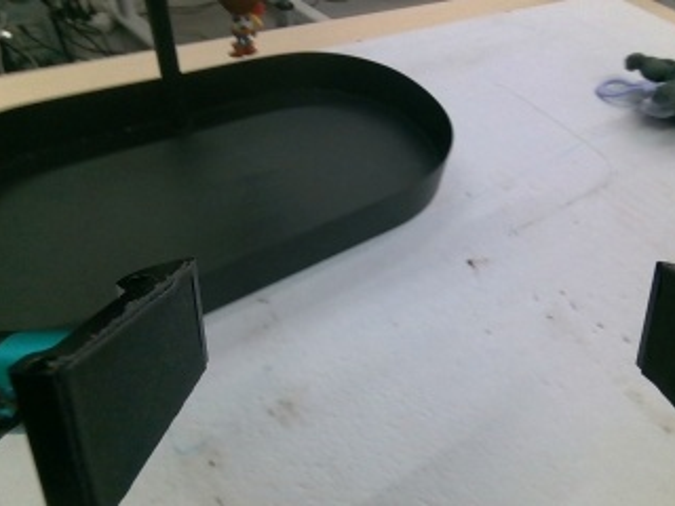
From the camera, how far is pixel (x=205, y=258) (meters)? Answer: 0.238 meters
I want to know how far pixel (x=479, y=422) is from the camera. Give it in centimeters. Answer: 19.2 centimeters
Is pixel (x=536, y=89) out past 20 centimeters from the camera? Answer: Yes
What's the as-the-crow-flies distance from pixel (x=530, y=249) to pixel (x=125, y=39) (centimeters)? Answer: 171.4 centimeters
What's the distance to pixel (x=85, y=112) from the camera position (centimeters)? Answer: 27.7 centimeters
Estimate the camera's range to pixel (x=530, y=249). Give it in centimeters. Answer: 26.1 centimeters
